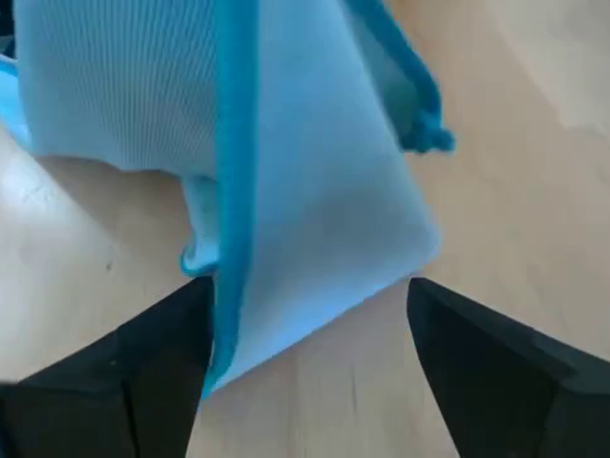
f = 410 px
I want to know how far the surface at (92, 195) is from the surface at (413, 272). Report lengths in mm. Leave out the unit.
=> 177
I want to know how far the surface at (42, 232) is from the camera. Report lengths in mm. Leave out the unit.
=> 214
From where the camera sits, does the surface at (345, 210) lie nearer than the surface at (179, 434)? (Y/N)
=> N
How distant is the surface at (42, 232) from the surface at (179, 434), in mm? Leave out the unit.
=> 182
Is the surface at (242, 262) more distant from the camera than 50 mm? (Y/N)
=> Y
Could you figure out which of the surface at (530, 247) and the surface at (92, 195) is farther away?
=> surface at (92, 195)
